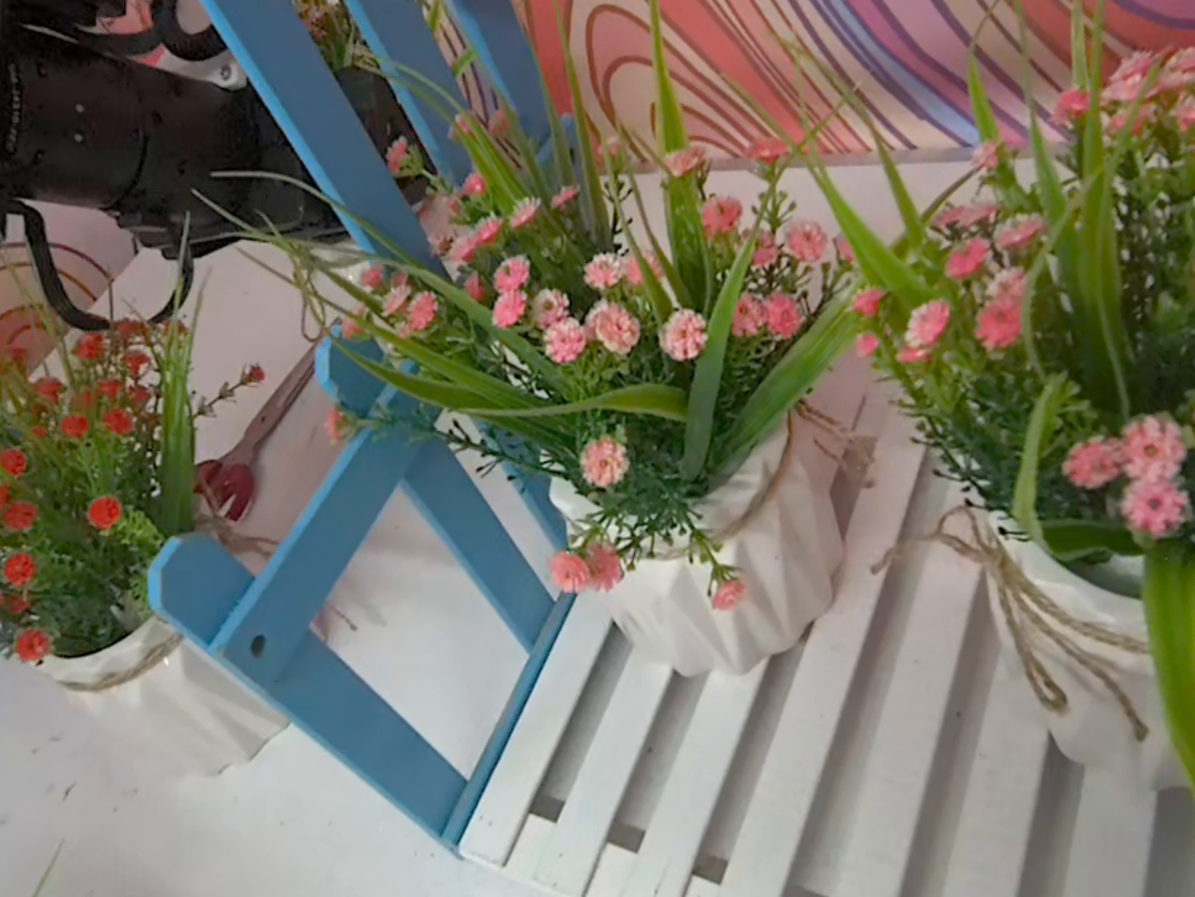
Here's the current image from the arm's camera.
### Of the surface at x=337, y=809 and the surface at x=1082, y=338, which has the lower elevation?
the surface at x=337, y=809

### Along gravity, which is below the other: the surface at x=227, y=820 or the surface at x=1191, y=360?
the surface at x=227, y=820

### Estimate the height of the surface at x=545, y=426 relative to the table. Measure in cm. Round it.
approximately 13 cm

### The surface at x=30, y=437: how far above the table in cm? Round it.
approximately 15 cm

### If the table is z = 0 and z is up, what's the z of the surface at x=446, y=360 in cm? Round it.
approximately 16 cm

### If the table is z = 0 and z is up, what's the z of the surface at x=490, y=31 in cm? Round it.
approximately 19 cm

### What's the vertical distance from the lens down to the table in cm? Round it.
approximately 32 cm

